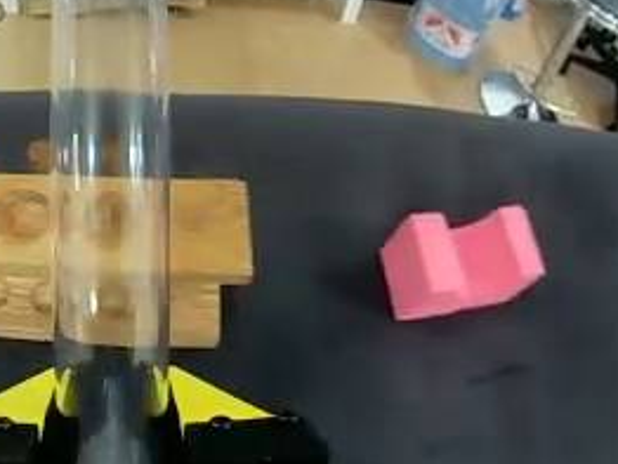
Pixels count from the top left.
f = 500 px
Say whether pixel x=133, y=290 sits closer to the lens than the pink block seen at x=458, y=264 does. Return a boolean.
True
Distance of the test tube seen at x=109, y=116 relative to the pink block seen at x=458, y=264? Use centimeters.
19.5
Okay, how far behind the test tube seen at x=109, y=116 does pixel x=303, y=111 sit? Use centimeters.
22.3
